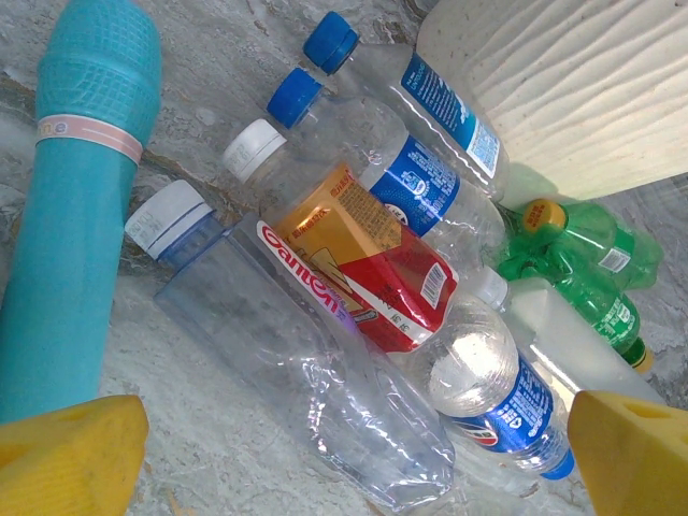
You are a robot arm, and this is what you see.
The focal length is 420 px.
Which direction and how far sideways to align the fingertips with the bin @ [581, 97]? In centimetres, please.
Right by 13.8 cm.

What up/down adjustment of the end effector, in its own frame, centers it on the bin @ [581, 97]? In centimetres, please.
Up by 5.1 cm.

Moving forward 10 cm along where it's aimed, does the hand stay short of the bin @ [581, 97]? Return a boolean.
True

